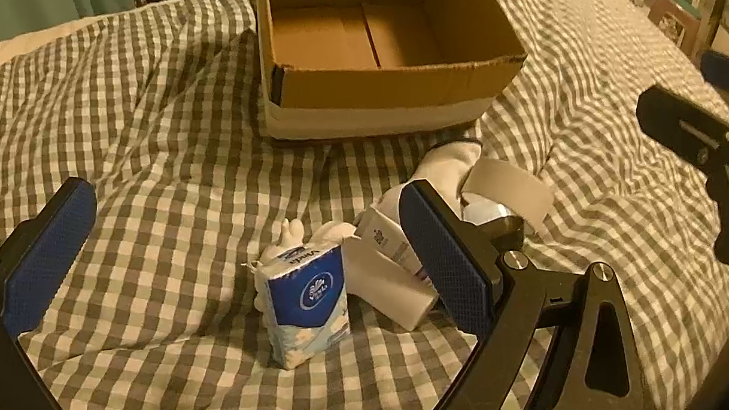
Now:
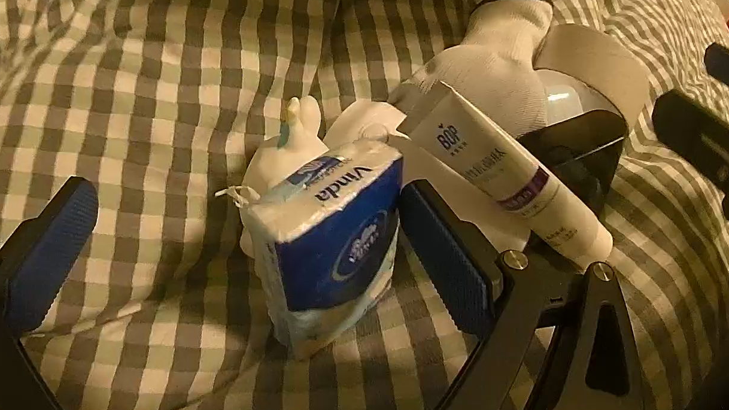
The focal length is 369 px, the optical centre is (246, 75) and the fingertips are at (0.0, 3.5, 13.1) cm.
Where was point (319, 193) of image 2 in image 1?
[291, 261]
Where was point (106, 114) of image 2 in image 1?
[176, 226]
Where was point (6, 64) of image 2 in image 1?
[99, 189]
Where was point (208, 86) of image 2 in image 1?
[238, 213]
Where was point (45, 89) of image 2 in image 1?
[139, 209]
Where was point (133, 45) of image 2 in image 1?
[192, 187]
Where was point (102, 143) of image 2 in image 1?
[174, 242]
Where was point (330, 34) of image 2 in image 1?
[318, 181]
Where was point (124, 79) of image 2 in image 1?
[188, 207]
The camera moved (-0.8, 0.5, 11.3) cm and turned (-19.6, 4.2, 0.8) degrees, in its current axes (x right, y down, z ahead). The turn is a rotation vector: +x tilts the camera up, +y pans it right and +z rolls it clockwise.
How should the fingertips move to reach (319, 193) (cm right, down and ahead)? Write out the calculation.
Match in image 1: (291, 261)
Lens distortion: too large to triangulate
Estimated depth ≈ 8.3 cm
Right of the camera = (x - centre x) × depth / focal length = (319 - 246) × 8.3 / 369 = 1.6 cm
Down from the camera = (y - centre y) × depth / focal length = (193 - 75) × 8.3 / 369 = 2.7 cm
Offset = (right, down, depth) - fingertips = (1.6, 2.7, 8.3) - (0.0, 3.5, 13.1) = (1.6, -0.8, -4.8) cm
Is that point where the fingertips would close? no
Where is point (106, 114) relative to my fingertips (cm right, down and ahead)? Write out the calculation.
Match in image 1: (176, 226)
Lens distortion: small
With the camera's turn undone = (176, 226) rotated by (19.6, -4.2, -0.8) degrees = (155, 94)
Parallax in x = 155 - 106 = 49 px
Pixels from centre = 155 - 246 = -91 px
Depth = (focal length × move right - pixels from centre × move ahead) / parallax = (369 × (-0.8) - (-91) × 11.3) / 49 = (-295.2 - (-1028.3)) / 49 = 733.1 / 49 = 15.0 cm
Right of the camera ≈ -6.0 cm
Down from the camera ≈ 1.6 cm
Offset = (right, down, depth) - fingertips = (-6.0, 1.6, 15.0) - (0.0, 3.5, 13.1) = (-6.0, -1.9, 1.9) cm
Is that point where the fingertips would close? no
